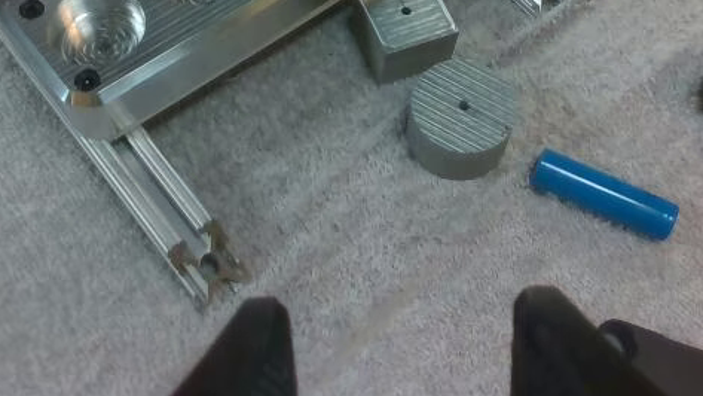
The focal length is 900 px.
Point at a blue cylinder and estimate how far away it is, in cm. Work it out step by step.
Position in the image: (629, 206)
Edge pixels: (535, 166), (674, 225)
Apparent size = √((674 − 535)² + (225 − 166)²) = 151 px
Actual size ≈ 6.2 cm
Distance = focal length × actual size / apparent size = 900 × 6.2 / 151 = 37.0 cm
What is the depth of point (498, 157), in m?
0.403
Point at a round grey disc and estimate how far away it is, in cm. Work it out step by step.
Position in the image: (459, 124)
Edge pixels: (439, 174), (479, 67)
Apparent size = √((479 − 439)² + (174 − 67)²) = 114 px
Actual size ≈ 5.1 cm
Distance = focal length × actual size / apparent size = 900 × 5.1 / 114 = 40.3 cm
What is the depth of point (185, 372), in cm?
36.0
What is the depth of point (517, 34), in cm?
45.2
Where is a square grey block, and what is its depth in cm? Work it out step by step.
Position in the image: (403, 27)
Edge pixels: (359, 45), (444, 6)
Apparent size = √((444 − 359)² + (45 − 6)²) = 94 px
Actual size ≈ 4.4 cm
Distance = focal length × actual size / apparent size = 900 × 4.4 / 94 = 42.1 cm
